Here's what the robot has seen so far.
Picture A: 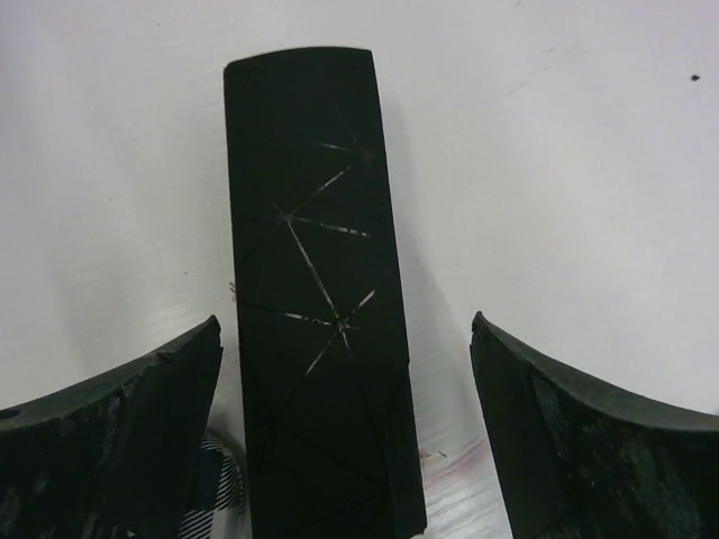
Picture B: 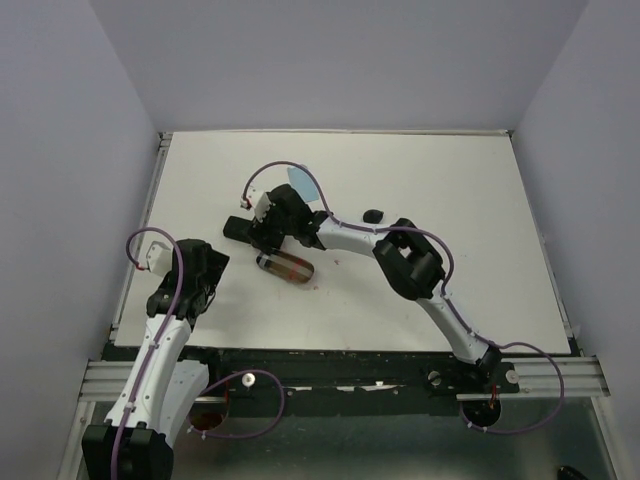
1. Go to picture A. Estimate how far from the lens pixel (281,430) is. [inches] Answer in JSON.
{"estimate_in": 5.0}
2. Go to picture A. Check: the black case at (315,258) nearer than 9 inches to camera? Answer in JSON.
{"estimate": true}
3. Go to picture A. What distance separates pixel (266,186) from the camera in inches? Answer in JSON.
{"estimate_in": 5.5}
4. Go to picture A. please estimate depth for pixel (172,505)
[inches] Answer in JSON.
{"estimate_in": 4.3}
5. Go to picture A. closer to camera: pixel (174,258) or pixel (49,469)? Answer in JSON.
{"estimate": "pixel (49,469)"}
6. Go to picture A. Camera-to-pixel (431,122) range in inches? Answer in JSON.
{"estimate_in": 7.3}
